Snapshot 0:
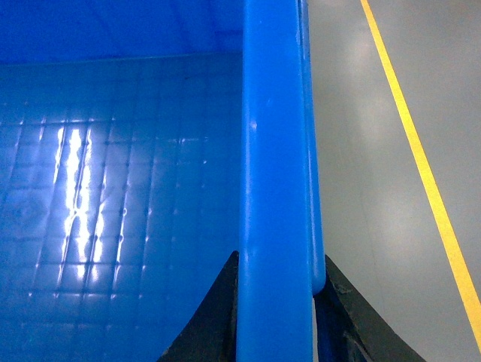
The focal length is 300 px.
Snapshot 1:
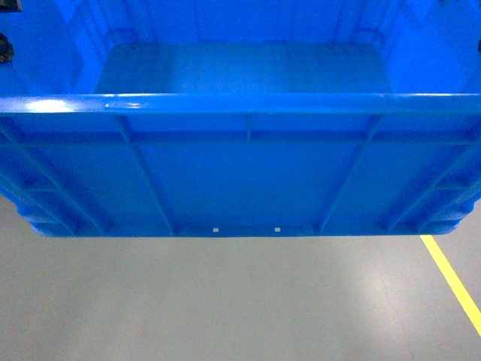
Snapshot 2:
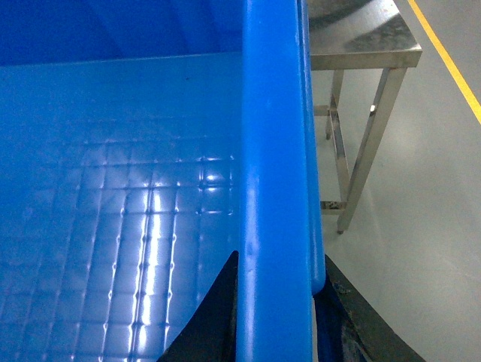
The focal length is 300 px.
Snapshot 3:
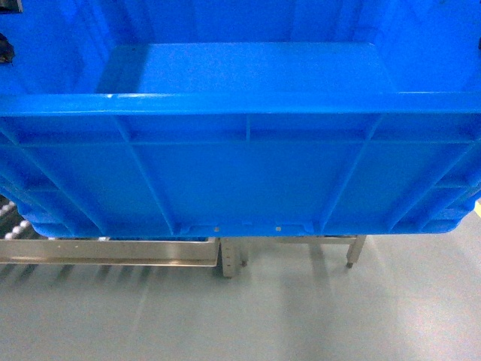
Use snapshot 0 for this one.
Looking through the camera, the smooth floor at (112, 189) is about 10 inches away.
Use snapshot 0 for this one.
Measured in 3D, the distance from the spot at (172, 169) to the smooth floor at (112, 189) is 2 inches.
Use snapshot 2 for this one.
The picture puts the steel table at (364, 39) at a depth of 26 inches.
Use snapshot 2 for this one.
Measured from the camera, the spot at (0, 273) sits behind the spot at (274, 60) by 6 inches.
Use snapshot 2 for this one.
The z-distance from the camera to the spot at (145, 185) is 10 inches.
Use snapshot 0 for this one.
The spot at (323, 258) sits 3 inches from the camera.
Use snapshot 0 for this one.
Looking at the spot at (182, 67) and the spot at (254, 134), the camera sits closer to the spot at (254, 134).
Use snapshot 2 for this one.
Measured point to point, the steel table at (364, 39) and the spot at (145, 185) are 25 inches apart.
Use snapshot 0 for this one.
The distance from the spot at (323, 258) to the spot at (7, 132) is 12 inches.
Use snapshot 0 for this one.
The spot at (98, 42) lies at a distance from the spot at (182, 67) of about 3 inches.
